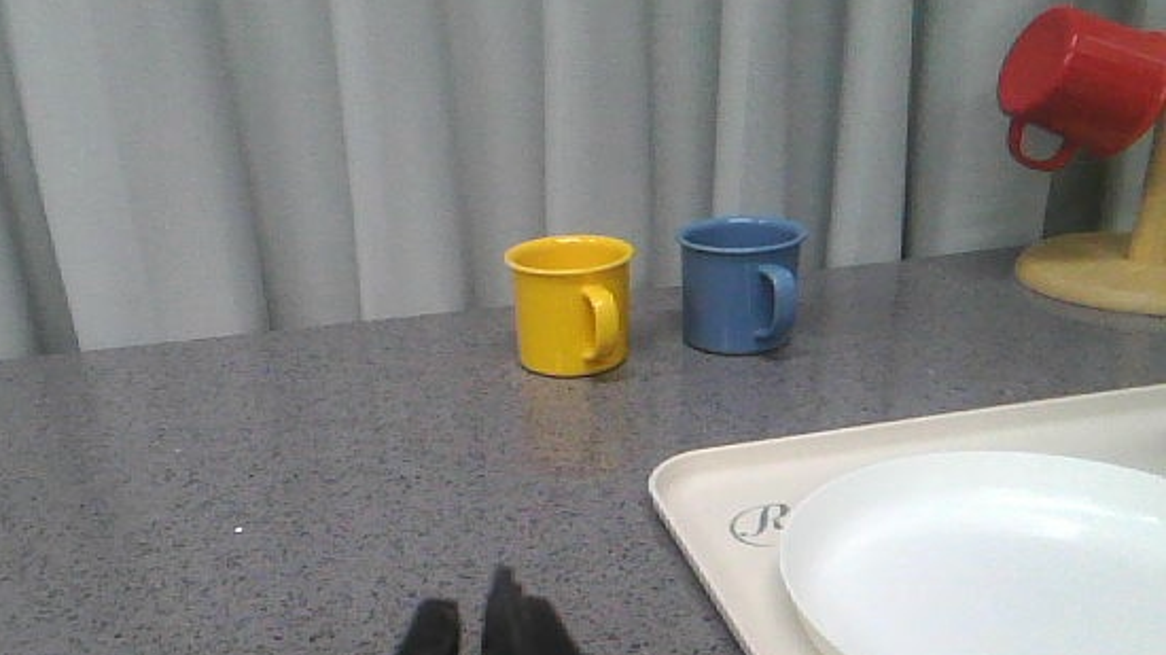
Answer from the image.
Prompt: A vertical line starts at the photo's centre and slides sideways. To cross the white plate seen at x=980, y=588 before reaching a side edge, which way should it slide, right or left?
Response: right

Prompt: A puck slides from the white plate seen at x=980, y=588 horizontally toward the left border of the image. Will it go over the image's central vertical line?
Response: yes

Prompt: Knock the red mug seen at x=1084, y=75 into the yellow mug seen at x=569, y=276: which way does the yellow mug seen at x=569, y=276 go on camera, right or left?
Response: left

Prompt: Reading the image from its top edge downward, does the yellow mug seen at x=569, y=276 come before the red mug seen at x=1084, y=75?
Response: no

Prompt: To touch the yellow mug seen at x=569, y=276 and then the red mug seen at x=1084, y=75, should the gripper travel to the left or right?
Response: right

